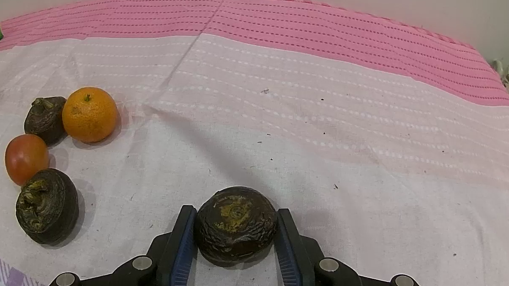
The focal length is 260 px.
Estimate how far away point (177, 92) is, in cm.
18.5
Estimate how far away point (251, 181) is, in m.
0.140
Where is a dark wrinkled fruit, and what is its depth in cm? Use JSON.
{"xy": [236, 232], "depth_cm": 10.0}
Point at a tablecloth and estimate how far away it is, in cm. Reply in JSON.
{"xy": [317, 123], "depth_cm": 17.3}
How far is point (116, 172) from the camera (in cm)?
14.2
